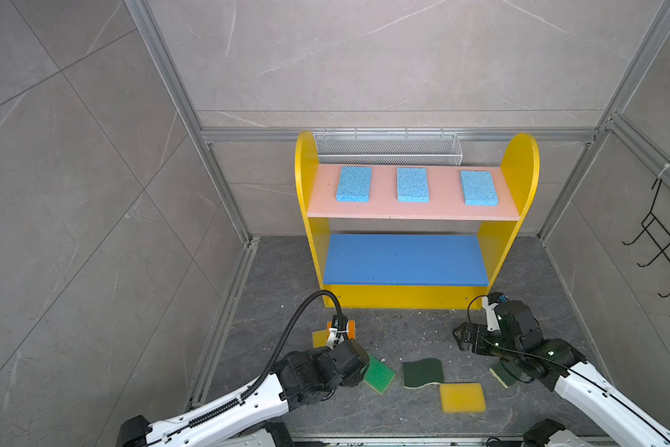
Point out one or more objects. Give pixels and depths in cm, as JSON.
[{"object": "large yellow sponge", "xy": [455, 398], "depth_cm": 82.8}]
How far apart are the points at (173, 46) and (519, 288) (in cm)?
121.3
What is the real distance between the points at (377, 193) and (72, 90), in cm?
60.3
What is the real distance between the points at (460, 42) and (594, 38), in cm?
33.2
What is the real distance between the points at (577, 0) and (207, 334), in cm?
134.5
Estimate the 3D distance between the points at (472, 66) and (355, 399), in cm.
93.2
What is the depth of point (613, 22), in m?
0.741
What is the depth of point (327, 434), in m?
0.799
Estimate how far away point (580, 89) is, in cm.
85.4
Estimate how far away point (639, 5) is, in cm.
71.6
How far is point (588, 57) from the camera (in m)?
0.790
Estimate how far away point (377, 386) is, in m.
0.847
